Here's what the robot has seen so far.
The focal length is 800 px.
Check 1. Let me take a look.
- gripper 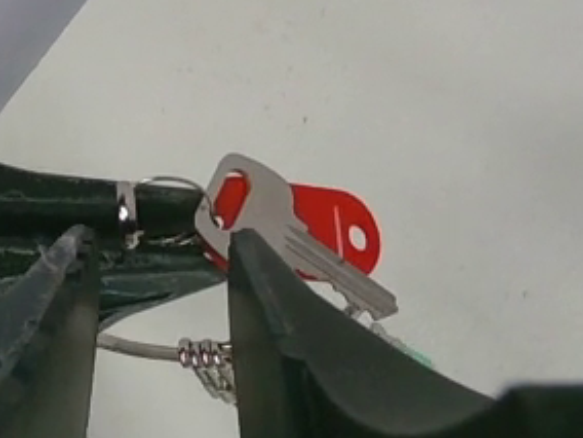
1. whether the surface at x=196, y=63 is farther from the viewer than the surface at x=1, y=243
yes
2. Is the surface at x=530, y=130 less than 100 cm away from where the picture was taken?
yes
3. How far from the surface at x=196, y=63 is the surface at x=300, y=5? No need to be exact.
10 cm
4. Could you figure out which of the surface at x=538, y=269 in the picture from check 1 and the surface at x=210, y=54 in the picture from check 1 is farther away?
the surface at x=210, y=54 in the picture from check 1
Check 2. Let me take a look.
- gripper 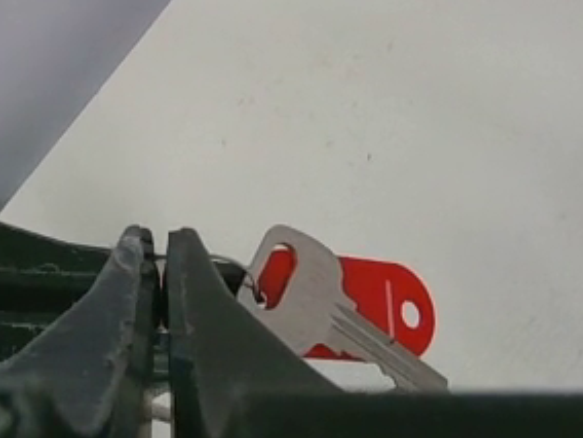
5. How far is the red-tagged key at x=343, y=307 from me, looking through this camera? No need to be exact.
16 cm
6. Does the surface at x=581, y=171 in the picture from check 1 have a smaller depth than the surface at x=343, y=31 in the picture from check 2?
yes
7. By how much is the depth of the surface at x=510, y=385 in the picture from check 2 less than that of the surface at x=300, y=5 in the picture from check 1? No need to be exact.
15 cm
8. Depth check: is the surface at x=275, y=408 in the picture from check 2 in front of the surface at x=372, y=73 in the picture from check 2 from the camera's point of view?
yes
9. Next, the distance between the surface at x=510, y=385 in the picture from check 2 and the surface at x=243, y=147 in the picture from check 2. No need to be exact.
27 cm
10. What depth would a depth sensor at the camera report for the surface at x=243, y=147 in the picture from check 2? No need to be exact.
63 cm
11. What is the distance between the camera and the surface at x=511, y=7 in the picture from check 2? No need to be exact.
57 cm
